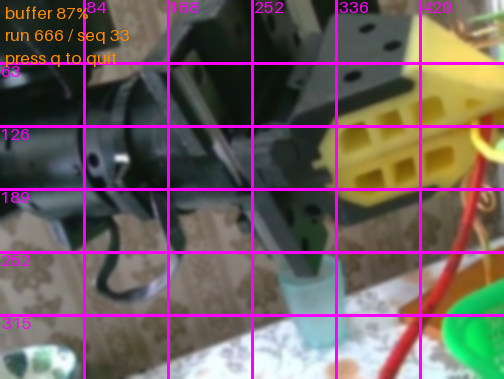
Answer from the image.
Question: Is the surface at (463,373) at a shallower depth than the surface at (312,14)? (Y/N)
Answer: N

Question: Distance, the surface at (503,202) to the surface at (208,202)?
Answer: About 798 mm

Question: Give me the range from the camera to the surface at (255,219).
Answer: About 195 mm

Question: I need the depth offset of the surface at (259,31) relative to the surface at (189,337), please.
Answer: About -602 mm

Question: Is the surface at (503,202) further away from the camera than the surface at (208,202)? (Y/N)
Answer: Y

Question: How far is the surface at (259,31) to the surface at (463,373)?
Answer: About 481 mm

